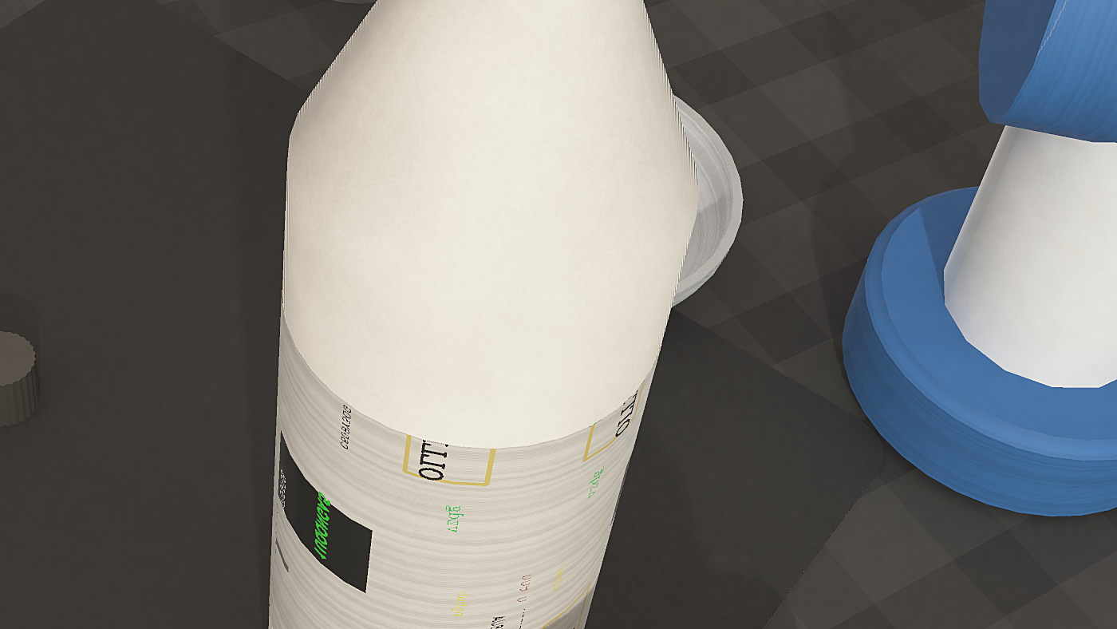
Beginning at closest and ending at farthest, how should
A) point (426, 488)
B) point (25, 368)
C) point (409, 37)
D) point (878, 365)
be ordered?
point (409, 37), point (426, 488), point (25, 368), point (878, 365)

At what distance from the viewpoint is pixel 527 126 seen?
30.7 centimetres

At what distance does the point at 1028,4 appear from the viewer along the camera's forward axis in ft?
1.505

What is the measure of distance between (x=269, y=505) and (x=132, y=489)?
3.7 cm

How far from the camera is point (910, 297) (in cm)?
55.1

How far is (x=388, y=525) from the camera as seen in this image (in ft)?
1.217

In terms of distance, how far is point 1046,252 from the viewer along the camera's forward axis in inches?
19.87

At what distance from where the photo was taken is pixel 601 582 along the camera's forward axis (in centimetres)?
51.3

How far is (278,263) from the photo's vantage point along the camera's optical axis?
0.573 metres

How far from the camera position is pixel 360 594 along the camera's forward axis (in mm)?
393

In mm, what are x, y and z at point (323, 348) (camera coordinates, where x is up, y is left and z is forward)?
(-6, 43, 347)

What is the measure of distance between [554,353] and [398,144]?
4.7cm

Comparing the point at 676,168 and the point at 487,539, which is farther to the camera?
the point at 487,539

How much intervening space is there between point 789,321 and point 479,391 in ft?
0.872

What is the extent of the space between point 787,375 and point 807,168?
0.093m

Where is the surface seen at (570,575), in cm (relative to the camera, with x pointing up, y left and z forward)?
(-5.5, -0.2, 40.0)

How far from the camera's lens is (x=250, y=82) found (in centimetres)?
62.4

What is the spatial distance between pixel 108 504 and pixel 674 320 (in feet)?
0.589

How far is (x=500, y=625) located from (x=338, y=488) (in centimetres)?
5.2

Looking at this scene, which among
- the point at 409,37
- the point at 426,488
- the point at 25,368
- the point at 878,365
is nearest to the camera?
the point at 409,37

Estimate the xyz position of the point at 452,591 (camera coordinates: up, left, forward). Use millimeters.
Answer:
(-57, 22, 385)

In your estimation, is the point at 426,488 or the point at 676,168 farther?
the point at 426,488
